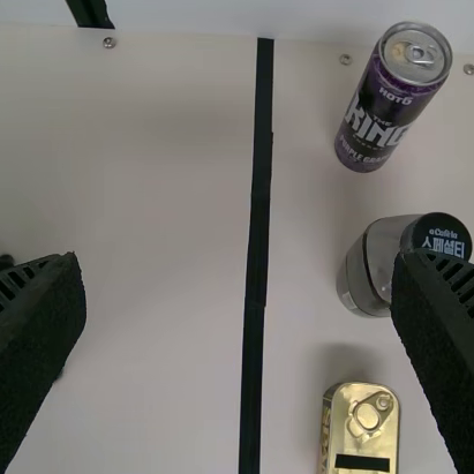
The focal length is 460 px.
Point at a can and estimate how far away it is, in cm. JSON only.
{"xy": [409, 65], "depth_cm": 32.1}
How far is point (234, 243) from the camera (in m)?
0.431
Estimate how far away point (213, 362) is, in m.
0.401
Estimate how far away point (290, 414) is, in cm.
39.3
